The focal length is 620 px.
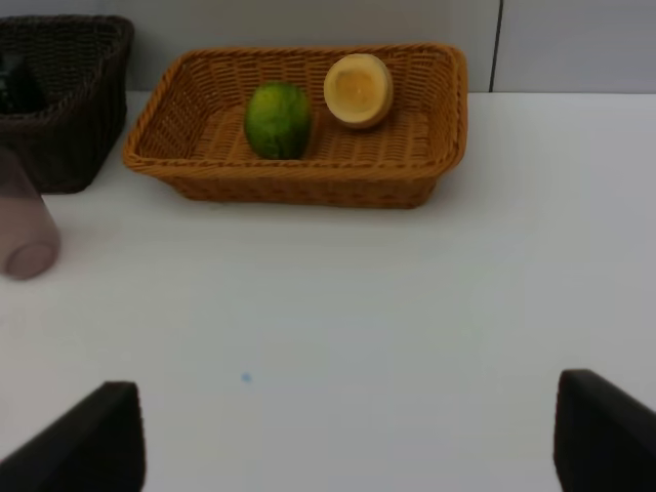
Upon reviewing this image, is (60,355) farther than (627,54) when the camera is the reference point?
No

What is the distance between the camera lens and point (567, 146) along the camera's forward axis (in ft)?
1.923

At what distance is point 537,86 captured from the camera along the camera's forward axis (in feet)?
2.093

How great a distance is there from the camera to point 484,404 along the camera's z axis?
0.409m

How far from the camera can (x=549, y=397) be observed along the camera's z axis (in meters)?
0.408

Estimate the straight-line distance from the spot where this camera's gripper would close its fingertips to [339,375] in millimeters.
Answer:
319

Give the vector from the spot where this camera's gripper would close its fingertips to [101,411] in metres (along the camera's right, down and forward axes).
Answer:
(-0.042, -0.004, -0.017)

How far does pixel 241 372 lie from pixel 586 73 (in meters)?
0.448

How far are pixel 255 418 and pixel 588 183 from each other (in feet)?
1.151

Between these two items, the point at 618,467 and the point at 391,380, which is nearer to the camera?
the point at 618,467

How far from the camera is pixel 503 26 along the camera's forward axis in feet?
1.944

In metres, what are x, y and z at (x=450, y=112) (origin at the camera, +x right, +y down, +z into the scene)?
(0.108, -0.120, 0.538)

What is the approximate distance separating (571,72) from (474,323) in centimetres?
31.3

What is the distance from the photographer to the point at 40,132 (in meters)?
0.510

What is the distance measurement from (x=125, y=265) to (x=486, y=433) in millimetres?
322

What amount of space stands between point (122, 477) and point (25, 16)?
0.673m

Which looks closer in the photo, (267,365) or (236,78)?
(267,365)

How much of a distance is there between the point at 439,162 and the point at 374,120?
0.412ft

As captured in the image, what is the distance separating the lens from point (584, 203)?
1.740ft

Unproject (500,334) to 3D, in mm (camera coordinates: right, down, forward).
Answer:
(125, 60, 445)

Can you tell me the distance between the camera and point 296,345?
0.456 metres

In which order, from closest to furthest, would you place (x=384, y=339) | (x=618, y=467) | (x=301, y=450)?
1. (x=618, y=467)
2. (x=301, y=450)
3. (x=384, y=339)

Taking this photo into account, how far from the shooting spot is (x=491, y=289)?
474 millimetres

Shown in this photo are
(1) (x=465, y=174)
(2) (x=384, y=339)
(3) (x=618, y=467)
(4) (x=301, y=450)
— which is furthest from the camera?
(1) (x=465, y=174)

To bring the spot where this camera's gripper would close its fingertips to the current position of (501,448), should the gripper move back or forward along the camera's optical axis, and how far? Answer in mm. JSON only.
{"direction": "forward", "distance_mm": 267}

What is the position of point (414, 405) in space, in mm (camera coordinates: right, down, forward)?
(59, 103, 412)

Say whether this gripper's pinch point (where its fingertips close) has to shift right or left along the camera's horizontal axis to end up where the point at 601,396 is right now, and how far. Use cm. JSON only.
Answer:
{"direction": "right", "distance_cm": 4.1}
